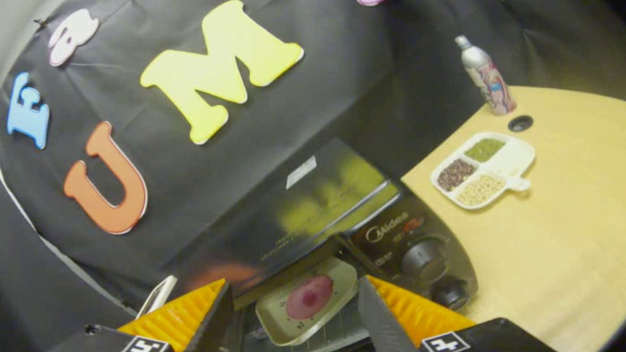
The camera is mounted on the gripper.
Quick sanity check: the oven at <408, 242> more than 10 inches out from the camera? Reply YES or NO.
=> NO
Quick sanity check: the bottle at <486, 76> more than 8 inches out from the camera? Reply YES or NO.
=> YES
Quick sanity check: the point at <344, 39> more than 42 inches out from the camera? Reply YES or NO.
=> NO
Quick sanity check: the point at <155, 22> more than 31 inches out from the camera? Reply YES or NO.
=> NO
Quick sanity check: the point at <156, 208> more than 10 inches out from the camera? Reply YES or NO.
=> YES
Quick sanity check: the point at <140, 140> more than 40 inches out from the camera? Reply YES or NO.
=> NO
